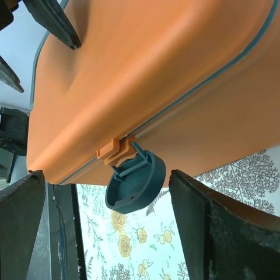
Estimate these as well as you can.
> In this image, is the teal latch located at 134,178 less than 30 mm from the tips of the fingers? (yes/no)
yes
